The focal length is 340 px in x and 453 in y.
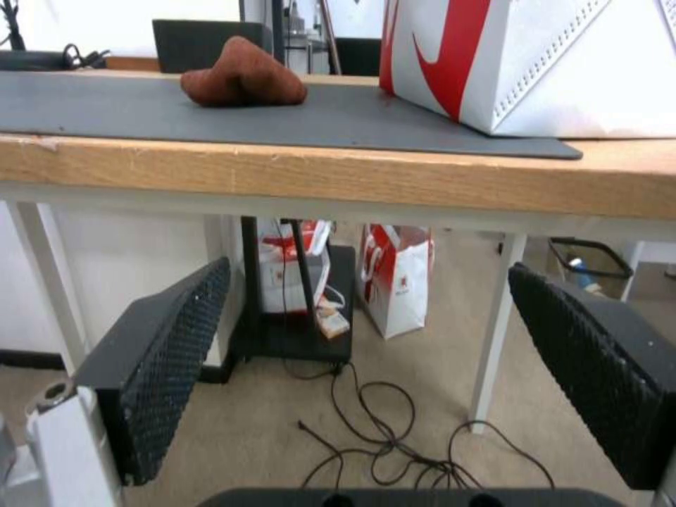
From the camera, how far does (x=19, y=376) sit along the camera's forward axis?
1.15 metres

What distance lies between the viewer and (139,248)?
101.2 centimetres

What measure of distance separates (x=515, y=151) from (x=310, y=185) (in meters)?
0.15

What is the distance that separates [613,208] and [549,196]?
0.05m

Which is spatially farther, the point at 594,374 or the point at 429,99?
the point at 429,99

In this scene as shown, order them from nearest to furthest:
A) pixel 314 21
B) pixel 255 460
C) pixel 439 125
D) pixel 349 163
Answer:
pixel 349 163 → pixel 439 125 → pixel 255 460 → pixel 314 21

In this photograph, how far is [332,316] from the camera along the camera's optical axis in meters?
1.32

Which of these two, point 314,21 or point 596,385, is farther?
point 314,21

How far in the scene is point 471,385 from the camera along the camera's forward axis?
1.16 m

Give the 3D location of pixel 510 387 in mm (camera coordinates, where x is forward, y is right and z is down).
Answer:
(1133, 566, 326)

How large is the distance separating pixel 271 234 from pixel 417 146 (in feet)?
3.55

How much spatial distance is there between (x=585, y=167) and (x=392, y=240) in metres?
1.05

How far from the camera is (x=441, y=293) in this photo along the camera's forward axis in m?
1.54

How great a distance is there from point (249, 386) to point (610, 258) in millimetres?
1545

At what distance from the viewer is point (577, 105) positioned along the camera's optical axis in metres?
0.29

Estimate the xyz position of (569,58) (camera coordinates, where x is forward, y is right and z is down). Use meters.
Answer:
(0.275, 0.185, -0.120)

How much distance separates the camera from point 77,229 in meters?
1.00

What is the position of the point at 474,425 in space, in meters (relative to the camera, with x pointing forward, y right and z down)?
(1.033, 0.405, 0.383)

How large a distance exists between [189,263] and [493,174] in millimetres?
966

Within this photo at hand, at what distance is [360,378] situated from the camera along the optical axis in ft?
3.88

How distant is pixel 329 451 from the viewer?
3.187ft

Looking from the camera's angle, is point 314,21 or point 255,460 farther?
point 314,21

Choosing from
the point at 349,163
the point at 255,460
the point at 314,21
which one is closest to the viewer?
the point at 349,163
